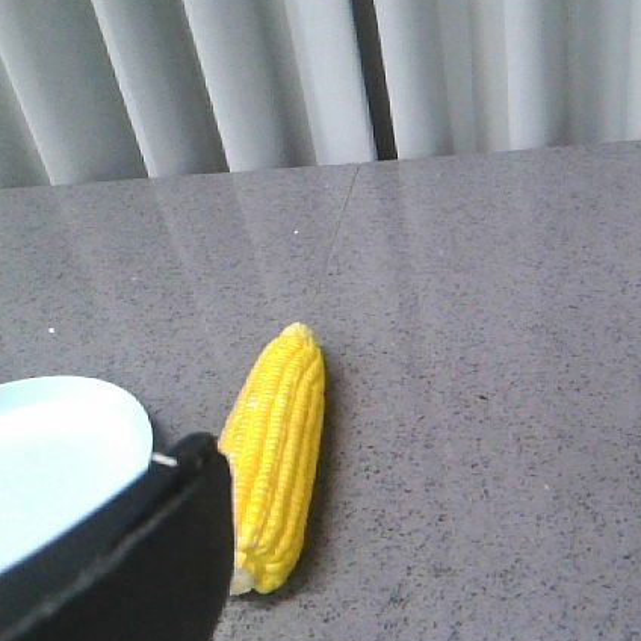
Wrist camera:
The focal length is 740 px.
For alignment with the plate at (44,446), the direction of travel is left.
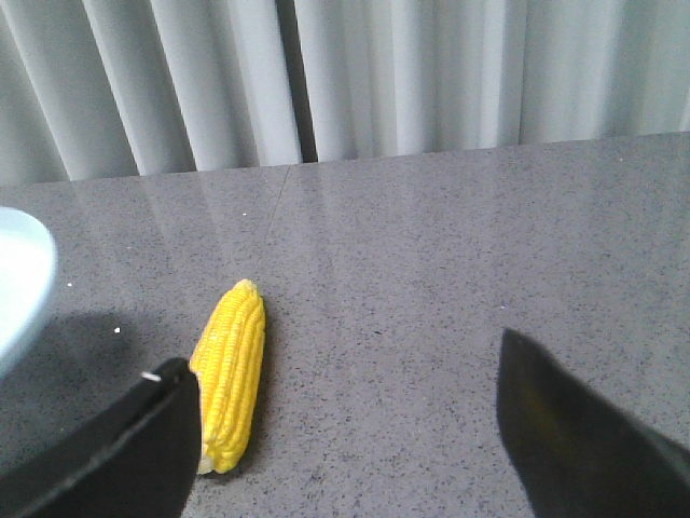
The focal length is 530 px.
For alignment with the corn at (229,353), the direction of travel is left.
